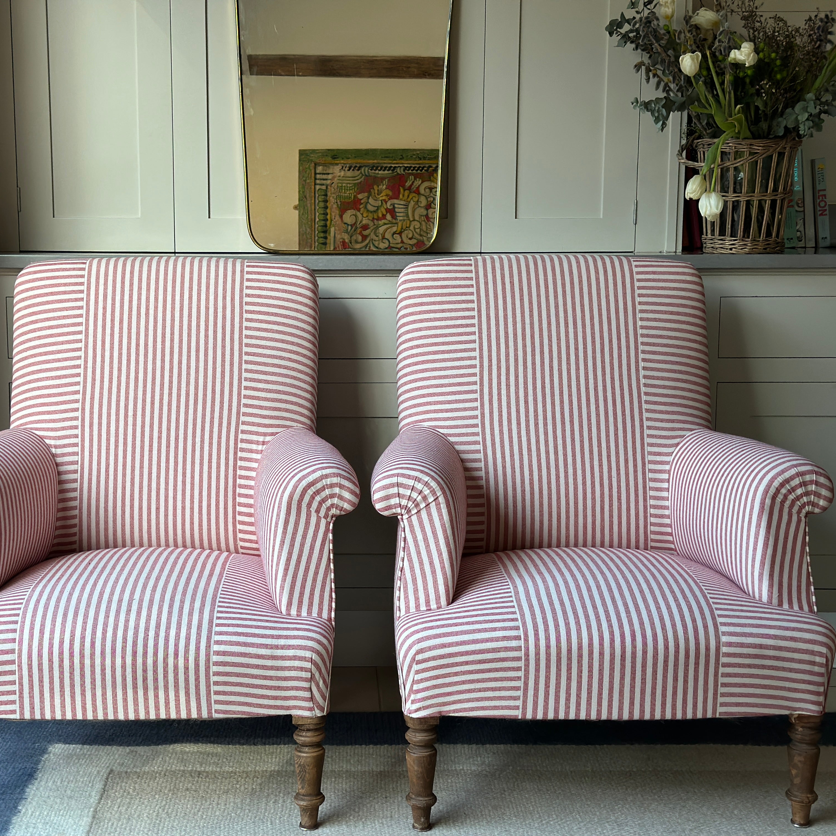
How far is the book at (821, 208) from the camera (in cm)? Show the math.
Endpoints: (817, 158), (823, 247)
Real span: about 23.0 cm
Span in pixels = sqrt((823 - 817)^2 + (247 - 158)^2) = 89 px
Focal length: about 930 px
Depth = focal length * real span / span in pixels = 930 * 23.0 / 89 = 240.3 cm
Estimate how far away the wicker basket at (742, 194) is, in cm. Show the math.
Endpoints: (679, 161), (794, 161)
Real span: about 25.5 cm
Span in pixels = 794 - 679 = 115 px
Depth = focal length * real span / span in pixels = 930 * 25.5 / 115 = 206.2 cm
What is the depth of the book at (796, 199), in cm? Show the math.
Endpoints: (797, 150), (797, 248)
Real span: about 25.0 cm
Span in pixels = 248 - 150 = 98 px
Depth = focal length * real span / span in pixels = 930 * 25.0 / 98 = 237.2 cm
